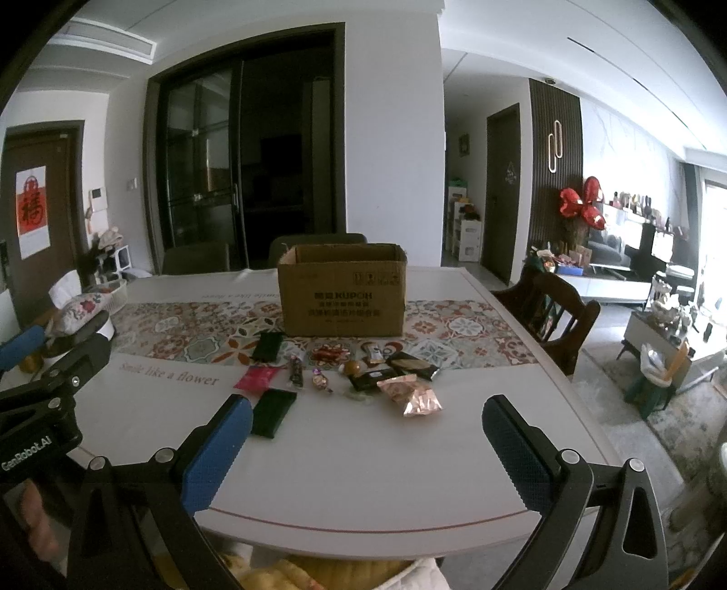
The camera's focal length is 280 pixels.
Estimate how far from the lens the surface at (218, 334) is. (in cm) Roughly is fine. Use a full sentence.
The surface at (218, 334) lies at roughly 54 cm from the camera.
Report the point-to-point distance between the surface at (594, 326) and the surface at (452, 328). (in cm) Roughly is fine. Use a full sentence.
The actual distance between the surface at (594, 326) and the surface at (452, 328) is close to 241 cm.
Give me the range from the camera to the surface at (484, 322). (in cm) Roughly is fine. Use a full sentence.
The surface at (484, 322) appears at a camera distance of 58 cm.
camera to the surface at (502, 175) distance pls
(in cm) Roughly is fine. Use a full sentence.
The surface at (502, 175) is at a depth of 280 cm.
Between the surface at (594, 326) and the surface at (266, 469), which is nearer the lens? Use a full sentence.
Comparing how far the surface at (266, 469) and the surface at (594, 326) are from the camera, the nearer is the surface at (266, 469).
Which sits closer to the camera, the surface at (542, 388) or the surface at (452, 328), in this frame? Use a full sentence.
Of the two, the surface at (542, 388) and the surface at (452, 328), the one nearest the camera is the surface at (542, 388).
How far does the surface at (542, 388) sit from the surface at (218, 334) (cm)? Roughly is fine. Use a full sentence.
The distance from the surface at (218, 334) to the surface at (542, 388) is 63 cm.
